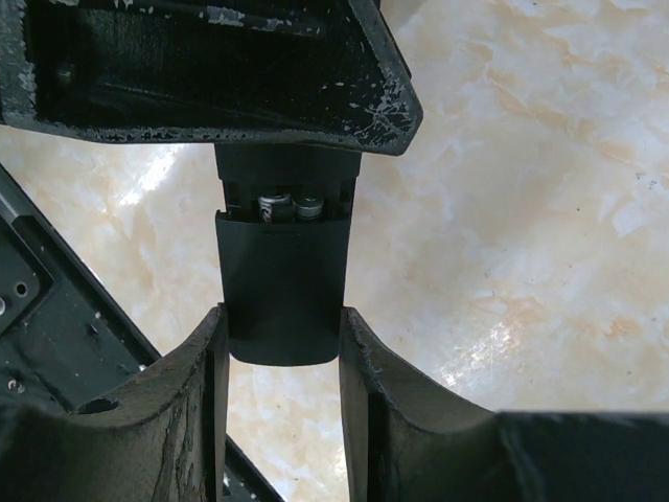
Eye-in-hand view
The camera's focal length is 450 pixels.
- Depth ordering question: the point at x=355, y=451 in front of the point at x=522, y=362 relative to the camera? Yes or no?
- yes
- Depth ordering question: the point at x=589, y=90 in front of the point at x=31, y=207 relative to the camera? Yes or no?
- yes
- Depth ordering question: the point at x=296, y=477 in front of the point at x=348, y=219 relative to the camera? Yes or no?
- no
